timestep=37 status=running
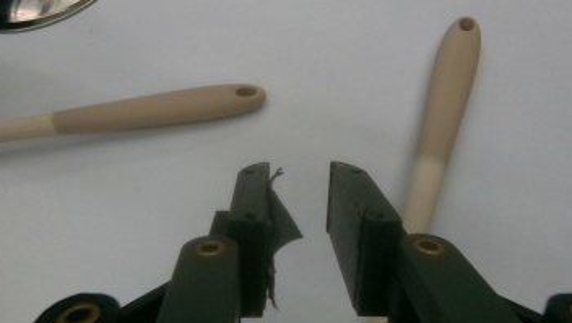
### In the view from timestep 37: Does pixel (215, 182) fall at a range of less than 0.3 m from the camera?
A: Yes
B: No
A

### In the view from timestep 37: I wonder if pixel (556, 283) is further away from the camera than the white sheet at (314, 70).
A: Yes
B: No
B

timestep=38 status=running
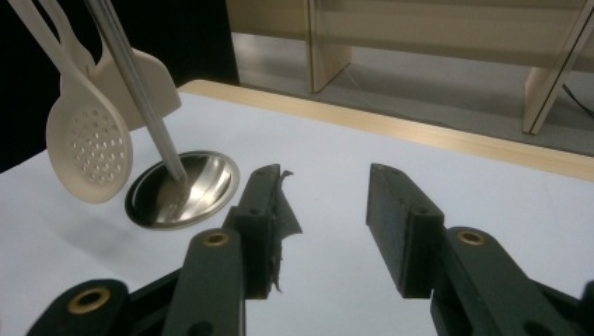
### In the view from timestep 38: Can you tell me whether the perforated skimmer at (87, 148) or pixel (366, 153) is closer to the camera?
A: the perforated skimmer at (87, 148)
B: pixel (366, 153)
A

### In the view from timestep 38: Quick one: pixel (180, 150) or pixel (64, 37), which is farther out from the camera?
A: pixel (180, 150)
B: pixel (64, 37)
A

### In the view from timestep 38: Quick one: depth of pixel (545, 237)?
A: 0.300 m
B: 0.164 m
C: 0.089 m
A

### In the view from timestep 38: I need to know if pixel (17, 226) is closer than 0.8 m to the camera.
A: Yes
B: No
A

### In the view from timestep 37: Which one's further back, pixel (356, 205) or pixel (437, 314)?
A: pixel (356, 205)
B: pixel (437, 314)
A

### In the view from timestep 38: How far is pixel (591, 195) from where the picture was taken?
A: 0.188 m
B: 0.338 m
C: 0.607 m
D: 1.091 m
B

